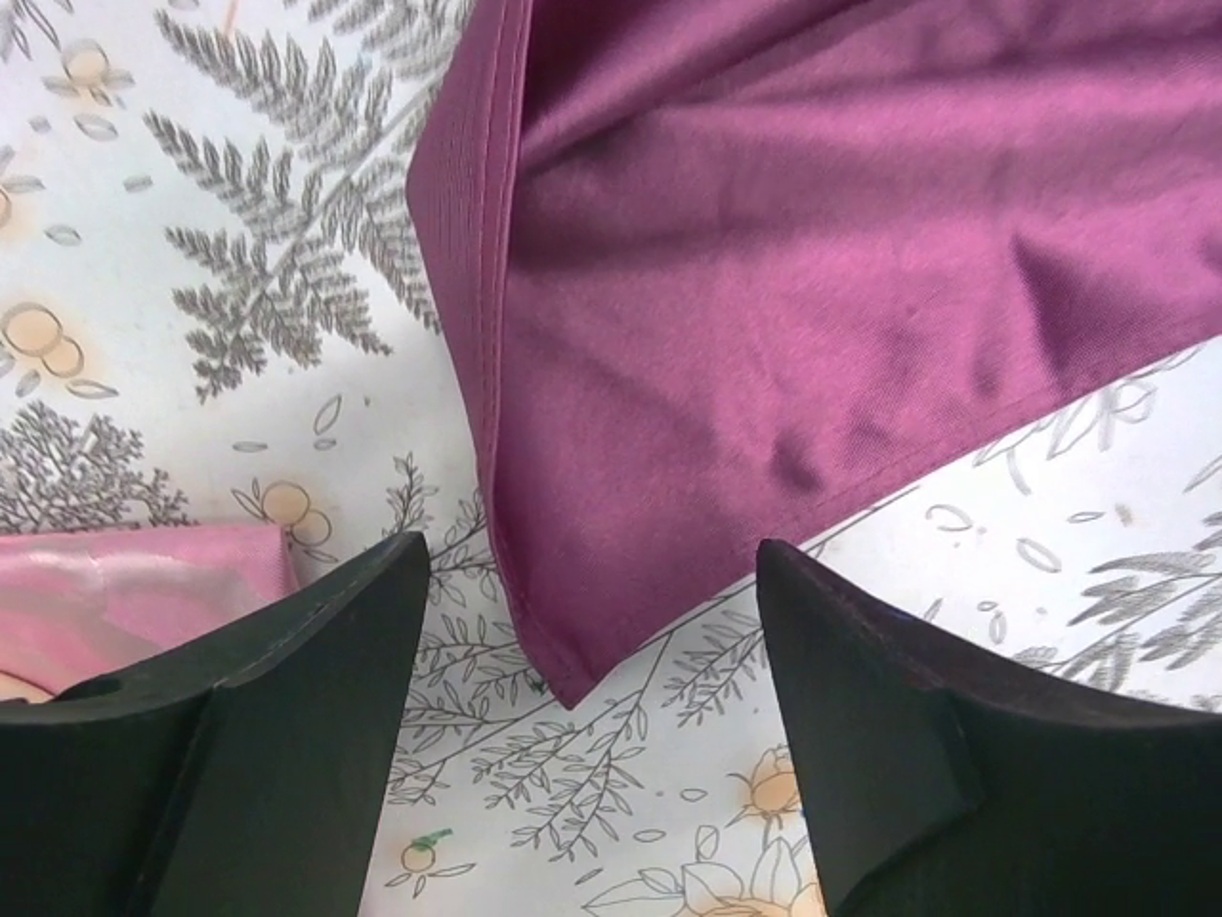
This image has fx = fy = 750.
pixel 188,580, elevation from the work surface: 2 cm
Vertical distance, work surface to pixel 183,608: 2 cm
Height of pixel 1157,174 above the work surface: 0 cm
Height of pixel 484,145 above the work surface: 2 cm
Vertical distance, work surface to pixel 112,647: 2 cm
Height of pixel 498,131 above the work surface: 2 cm
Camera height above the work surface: 16 cm
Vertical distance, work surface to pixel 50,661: 2 cm
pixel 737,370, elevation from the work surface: 0 cm
